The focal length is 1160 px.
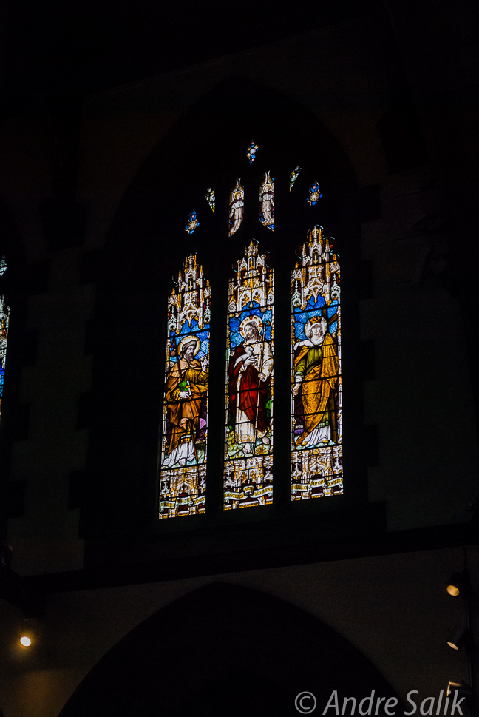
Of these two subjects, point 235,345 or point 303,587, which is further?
point 235,345

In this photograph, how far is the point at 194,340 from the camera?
344 inches

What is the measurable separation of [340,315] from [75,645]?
2.91 m

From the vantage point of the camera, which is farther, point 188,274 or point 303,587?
point 188,274

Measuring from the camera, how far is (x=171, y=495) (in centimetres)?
823

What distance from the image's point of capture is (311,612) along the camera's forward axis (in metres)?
7.13

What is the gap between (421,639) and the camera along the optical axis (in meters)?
6.78

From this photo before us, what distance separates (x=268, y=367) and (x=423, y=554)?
199 centimetres

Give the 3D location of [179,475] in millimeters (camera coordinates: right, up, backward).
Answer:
(-431, -835, -8268)

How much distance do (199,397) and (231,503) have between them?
2.96ft

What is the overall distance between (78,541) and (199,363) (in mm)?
1591

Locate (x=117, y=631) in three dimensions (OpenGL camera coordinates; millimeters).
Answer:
(-797, -1777, -7528)

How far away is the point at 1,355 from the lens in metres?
9.26

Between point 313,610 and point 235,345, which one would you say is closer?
point 313,610

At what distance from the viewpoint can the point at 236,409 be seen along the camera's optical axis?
8334 mm

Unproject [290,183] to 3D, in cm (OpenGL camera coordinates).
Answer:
(39, 136, -902)

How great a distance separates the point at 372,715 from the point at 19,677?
239cm

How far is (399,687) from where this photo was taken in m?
6.74

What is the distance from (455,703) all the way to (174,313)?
374cm

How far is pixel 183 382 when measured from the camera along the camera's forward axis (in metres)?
8.60

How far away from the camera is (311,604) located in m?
7.15
